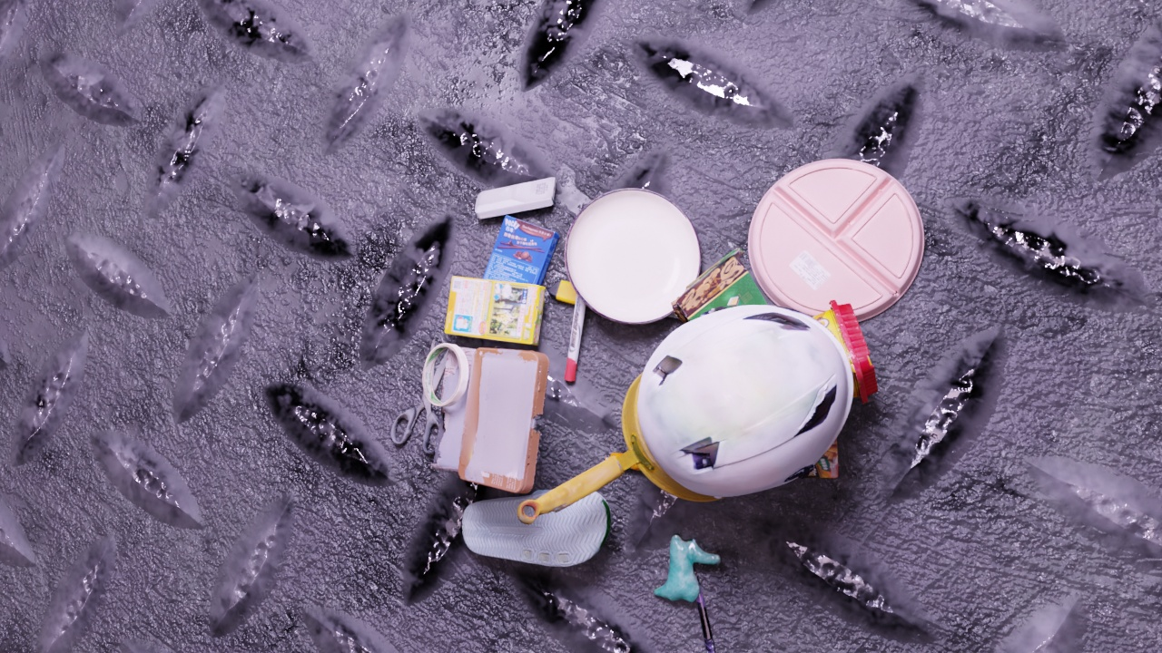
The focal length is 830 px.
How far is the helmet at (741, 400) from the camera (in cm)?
95.8
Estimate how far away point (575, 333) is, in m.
1.189
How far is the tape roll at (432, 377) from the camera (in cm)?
112.1
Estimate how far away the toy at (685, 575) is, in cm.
113.7
